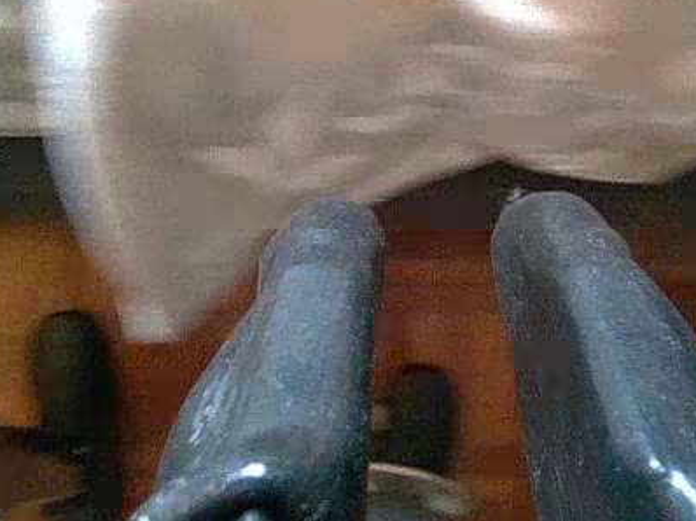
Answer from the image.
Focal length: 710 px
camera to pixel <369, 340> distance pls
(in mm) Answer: about 71mm
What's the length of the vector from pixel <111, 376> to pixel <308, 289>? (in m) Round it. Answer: about 0.71m
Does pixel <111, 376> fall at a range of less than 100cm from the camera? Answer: yes
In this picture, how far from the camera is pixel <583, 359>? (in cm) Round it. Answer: about 6cm
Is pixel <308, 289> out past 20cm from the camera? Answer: no
